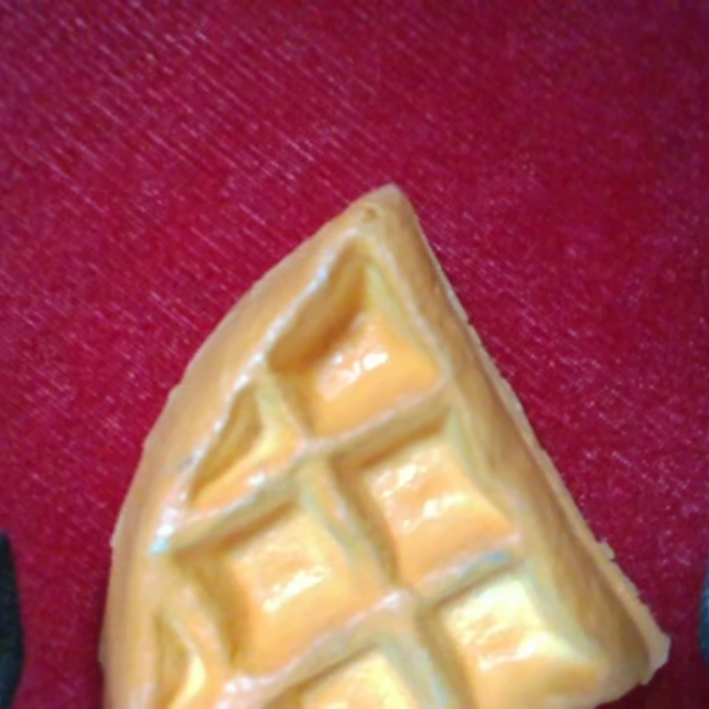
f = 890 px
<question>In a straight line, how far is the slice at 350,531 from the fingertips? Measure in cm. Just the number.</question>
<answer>0.8</answer>
